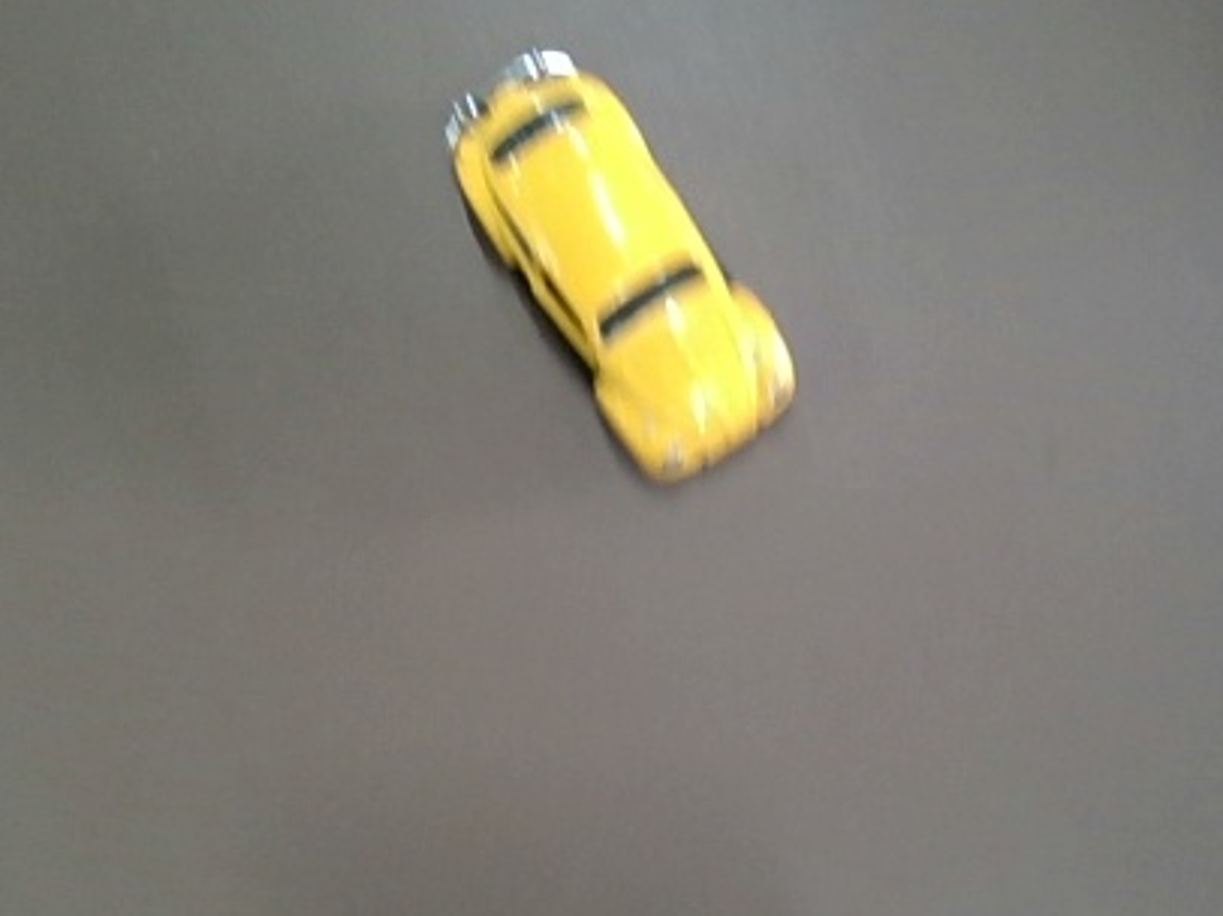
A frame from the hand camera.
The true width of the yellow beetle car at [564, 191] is 4 cm.
